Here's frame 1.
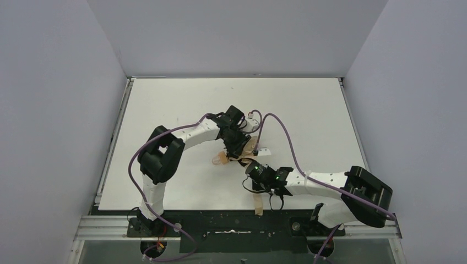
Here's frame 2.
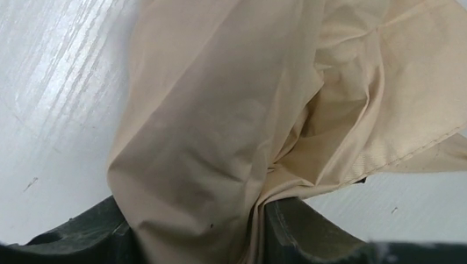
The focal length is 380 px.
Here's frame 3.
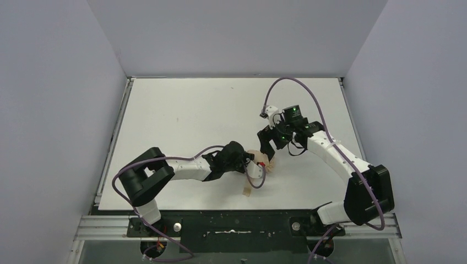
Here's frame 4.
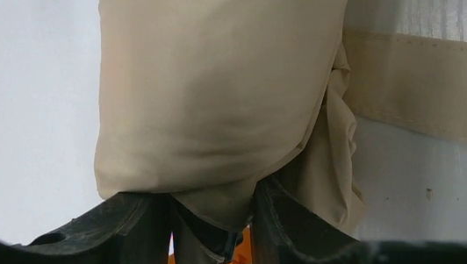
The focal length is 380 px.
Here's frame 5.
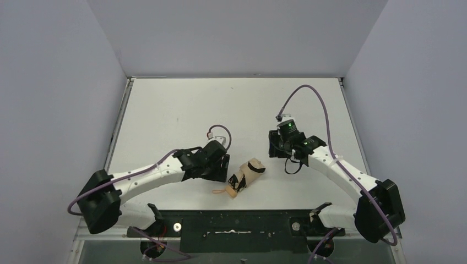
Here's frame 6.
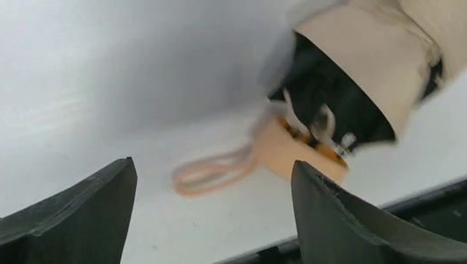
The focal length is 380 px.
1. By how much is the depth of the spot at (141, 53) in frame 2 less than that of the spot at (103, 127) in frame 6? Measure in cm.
10.9 centimeters
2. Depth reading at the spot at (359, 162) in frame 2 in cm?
Around 11.8 centimeters
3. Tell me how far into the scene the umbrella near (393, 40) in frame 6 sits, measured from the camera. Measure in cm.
Around 15.8 centimeters
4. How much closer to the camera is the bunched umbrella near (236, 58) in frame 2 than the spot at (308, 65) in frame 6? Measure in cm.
9.6 centimeters
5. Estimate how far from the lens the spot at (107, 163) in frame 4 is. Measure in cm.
Around 10.9 centimeters
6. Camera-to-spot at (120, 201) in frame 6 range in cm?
Around 13.0 centimeters
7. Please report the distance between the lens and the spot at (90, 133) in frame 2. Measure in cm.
Around 15.1 centimeters
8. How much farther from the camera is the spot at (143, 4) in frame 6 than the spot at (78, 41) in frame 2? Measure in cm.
4.1 centimeters
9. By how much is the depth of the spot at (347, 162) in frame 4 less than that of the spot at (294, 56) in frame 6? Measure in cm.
7.3 centimeters
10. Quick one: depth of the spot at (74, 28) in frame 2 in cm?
Around 13.4 centimeters
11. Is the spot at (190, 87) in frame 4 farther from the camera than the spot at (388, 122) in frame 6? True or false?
False
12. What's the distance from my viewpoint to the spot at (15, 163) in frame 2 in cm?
Around 15.1 centimeters
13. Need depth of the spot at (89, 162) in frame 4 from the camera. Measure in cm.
Around 27.4 centimeters
